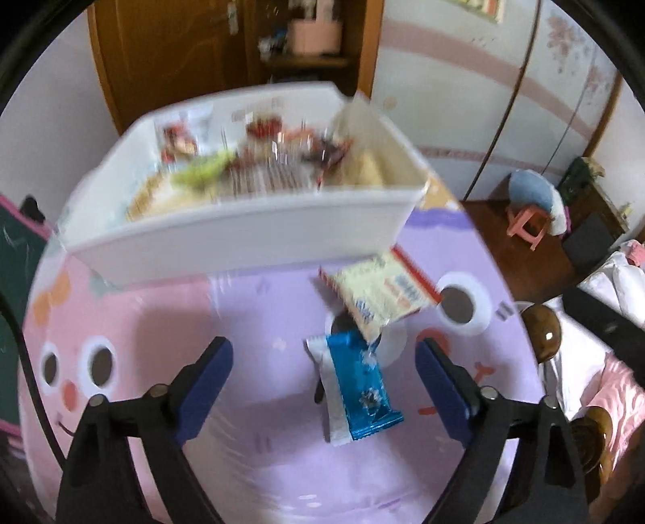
What's the spatial distance between the blue snack packet at (358, 387) and the white bin at (241, 237)? Answer: 13.0 centimeters.
distance from pixel (500, 356) to pixel (143, 262)? Answer: 32.7 centimeters.
Under 30 centimeters from the camera, pixel (209, 167)? (yes/no) Answer: Yes.
